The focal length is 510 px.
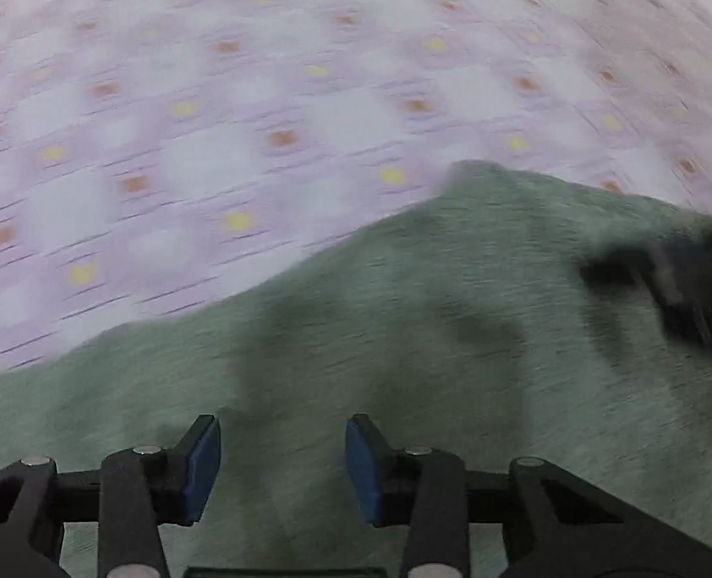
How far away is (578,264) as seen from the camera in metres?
0.253

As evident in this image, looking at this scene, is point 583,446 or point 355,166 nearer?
point 583,446

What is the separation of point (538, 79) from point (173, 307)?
0.285m

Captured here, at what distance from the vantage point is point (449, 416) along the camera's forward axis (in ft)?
0.698

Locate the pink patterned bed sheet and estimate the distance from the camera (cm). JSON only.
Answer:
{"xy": [145, 136], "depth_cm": 27.4}

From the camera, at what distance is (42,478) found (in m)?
0.078

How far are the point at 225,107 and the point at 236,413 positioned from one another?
0.186 meters

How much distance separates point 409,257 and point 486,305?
43mm

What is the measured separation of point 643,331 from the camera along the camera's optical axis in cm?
24.1

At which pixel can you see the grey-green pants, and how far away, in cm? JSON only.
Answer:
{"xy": [419, 342], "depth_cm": 22.6}

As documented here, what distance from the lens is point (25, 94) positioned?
29.5 centimetres

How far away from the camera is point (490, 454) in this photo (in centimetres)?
20.8

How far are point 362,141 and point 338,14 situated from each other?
13.4 centimetres

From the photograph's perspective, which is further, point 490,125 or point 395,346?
point 490,125

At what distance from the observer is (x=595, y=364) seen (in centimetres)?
23.2

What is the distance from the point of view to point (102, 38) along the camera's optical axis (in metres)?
0.323

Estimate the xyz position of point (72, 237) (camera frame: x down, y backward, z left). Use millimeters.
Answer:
(-29, -244, 151)

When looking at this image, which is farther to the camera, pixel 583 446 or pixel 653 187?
pixel 653 187

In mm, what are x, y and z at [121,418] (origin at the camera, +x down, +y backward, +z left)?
(55, -194, 98)
